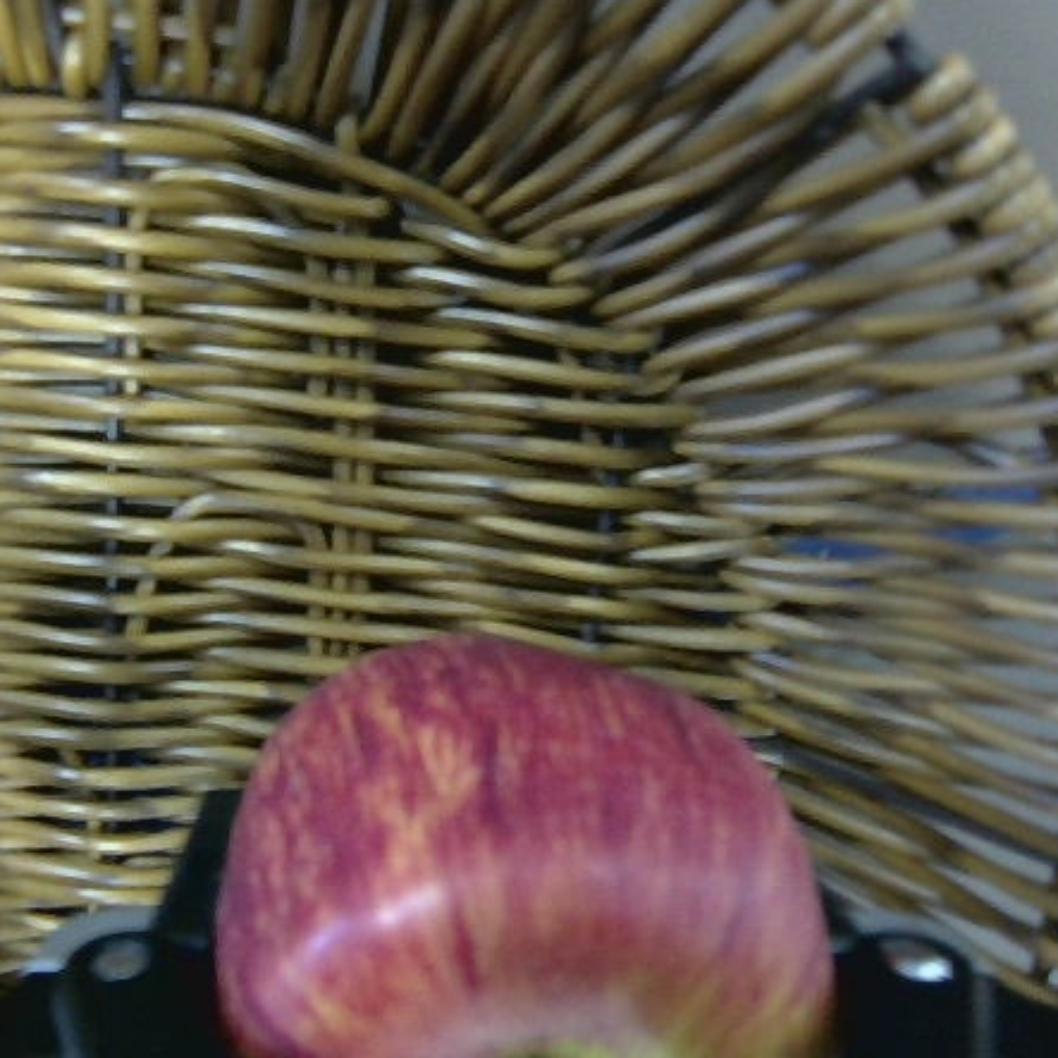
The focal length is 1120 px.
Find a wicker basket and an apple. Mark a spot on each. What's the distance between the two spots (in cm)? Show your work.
Wicker basket: pixel (134, 318), depth ≈ 14.0 cm
Apple: pixel (507, 849), depth ≈ 9.7 cm
Gap in the image plane ≈ 6.7 cm
Depth gap = 14.0 - 9.7 = 4.3 cm
Total distance = √(gap in the image plane² + depth gap²) = √(6.7² + 4.3²) = 8.0 cm
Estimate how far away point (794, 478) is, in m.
0.141
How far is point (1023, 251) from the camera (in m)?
0.108
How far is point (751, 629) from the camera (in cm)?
15.3
